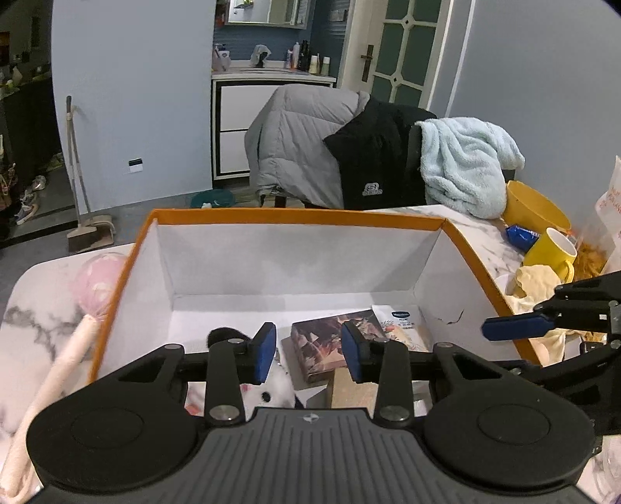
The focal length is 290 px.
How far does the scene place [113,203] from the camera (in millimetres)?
1454

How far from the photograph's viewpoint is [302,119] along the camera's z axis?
721mm

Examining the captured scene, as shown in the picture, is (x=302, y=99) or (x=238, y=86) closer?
(x=302, y=99)

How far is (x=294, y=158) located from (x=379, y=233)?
1.819 feet

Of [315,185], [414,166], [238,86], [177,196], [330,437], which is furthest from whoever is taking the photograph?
[177,196]

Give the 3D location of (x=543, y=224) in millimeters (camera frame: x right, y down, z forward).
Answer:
(461, -70, 434)

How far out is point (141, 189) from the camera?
1.502m

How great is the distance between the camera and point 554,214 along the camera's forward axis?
20.00 inches

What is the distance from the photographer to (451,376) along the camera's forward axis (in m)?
0.069

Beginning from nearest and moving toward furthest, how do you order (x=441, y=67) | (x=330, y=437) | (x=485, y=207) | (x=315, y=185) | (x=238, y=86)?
1. (x=330, y=437)
2. (x=485, y=207)
3. (x=315, y=185)
4. (x=441, y=67)
5. (x=238, y=86)

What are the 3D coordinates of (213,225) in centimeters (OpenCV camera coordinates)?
(-8.5, -3.0, 24.5)

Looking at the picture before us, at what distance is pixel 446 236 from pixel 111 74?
1.622 metres

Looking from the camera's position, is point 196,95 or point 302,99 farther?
point 196,95

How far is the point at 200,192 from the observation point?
1697 millimetres

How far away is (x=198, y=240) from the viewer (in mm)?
252

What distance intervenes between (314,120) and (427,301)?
0.597 metres

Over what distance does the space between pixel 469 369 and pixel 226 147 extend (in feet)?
5.920

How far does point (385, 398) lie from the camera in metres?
0.065

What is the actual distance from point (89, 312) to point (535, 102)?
3.677 feet

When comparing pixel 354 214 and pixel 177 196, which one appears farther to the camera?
pixel 177 196

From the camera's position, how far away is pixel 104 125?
113.3 cm

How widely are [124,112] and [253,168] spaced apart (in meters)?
1.009

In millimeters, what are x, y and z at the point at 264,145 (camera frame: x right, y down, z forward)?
(-128, -317, 752)
